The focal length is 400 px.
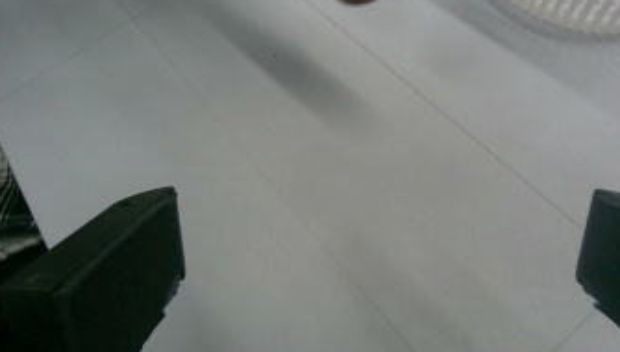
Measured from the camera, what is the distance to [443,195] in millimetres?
189

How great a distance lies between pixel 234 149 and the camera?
22.3cm

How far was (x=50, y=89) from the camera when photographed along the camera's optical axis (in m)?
0.27

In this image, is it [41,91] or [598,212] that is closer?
[598,212]

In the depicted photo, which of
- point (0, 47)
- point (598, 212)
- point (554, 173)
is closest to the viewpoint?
point (598, 212)

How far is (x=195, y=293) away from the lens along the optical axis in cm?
19.2

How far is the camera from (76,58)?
27.4cm

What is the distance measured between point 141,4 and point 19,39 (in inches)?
3.39

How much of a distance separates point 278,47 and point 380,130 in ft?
0.28

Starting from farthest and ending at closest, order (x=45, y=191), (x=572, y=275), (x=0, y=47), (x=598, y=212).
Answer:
(x=0, y=47)
(x=45, y=191)
(x=572, y=275)
(x=598, y=212)

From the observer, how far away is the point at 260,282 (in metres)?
0.19

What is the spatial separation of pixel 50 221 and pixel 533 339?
9.56 inches

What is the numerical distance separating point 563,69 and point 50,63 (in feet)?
1.03

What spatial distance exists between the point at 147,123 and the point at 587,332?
0.799 feet

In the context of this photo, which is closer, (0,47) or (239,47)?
(239,47)

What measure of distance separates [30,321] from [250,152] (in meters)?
0.17

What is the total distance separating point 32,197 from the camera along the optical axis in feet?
0.77

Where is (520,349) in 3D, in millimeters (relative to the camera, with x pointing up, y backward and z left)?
(-71, -156, -86)

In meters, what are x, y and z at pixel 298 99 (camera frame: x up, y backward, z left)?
(0.043, -0.229, 0.006)

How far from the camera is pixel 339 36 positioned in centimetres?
24.3

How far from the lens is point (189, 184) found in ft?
0.72

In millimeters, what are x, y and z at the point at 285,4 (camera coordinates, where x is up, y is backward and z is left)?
(111, -263, 15)

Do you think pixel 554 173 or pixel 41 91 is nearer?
pixel 554 173
